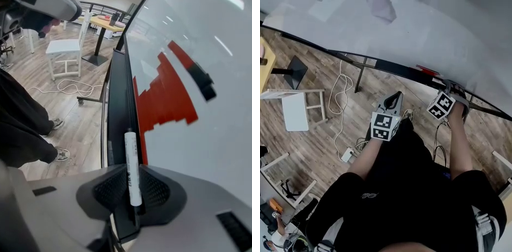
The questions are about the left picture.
spatial distance the white whiteboard marker seen at (131,149) to the black tray seen at (118,107): 0.07 meters
the white whiteboard marker seen at (131,149) depth estimate: 0.12 meters
distance from camera to the black tray seen at (118,107): 0.14 meters
